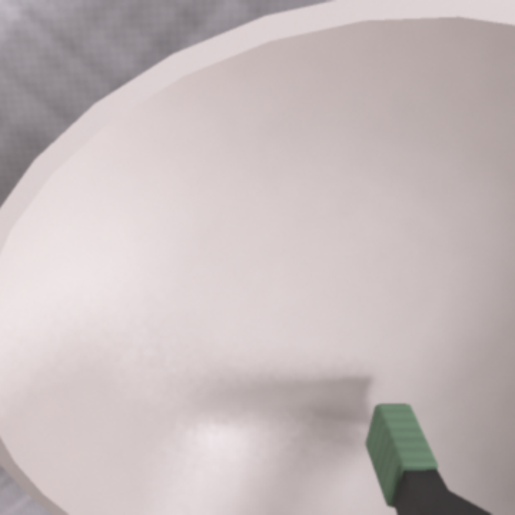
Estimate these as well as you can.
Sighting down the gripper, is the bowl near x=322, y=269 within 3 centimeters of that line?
no
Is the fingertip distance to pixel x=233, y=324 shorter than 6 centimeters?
yes
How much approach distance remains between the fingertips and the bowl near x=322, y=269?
approx. 0.7 centimeters
